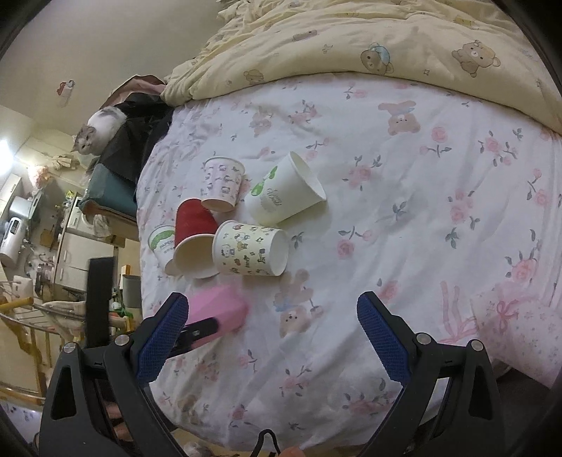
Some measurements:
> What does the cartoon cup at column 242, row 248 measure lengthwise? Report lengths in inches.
3.5
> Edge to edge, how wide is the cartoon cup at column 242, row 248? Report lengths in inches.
2.2
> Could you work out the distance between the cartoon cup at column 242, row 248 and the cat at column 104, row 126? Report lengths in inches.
36.4
